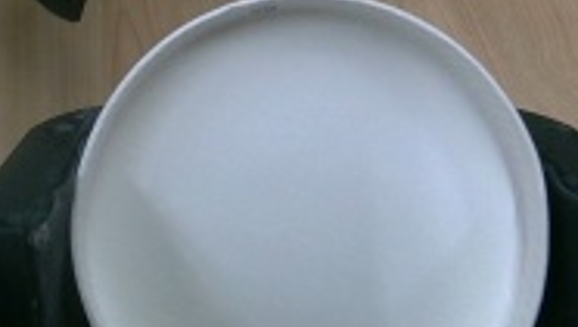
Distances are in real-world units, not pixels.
distance from the spot at pixel <79, 250> to the spot at pixel <212, 63> is roughly 3 centimetres
The camera sees the spot at pixel <570, 253> at a depth of 8 centimetres.
Out of the spot at pixel <113, 200> and the spot at pixel <4, 14>, closest to the camera is the spot at pixel <113, 200>.
Measured from the camera, the spot at pixel <212, 63> is 8 centimetres away.
The segment joining the spot at pixel <570, 253> and the spot at pixel <113, 200> has a length of 5 centimetres.
The spot at pixel <188, 76> sits 8 centimetres from the camera.
